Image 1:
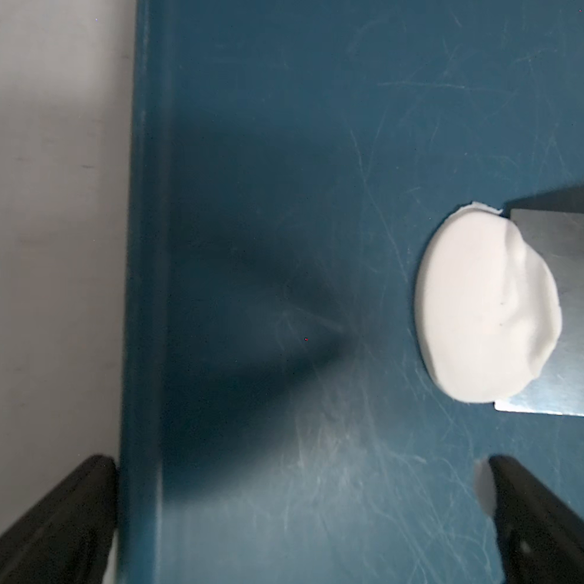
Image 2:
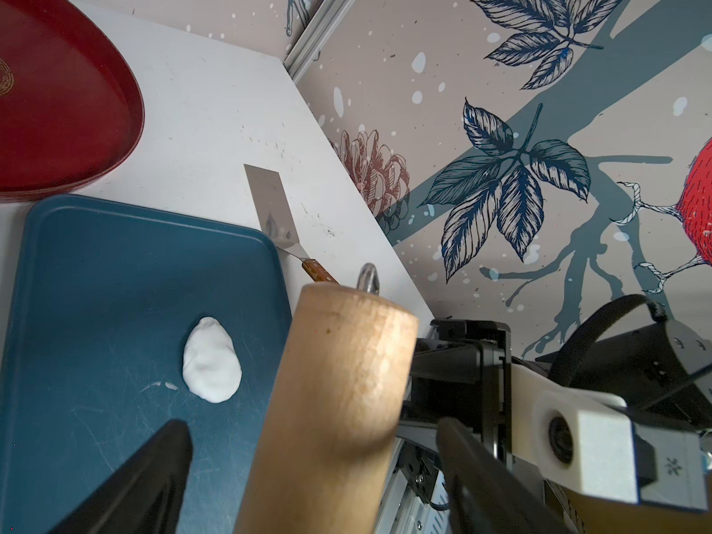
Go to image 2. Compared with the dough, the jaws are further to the right in the image.
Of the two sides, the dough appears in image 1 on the right.
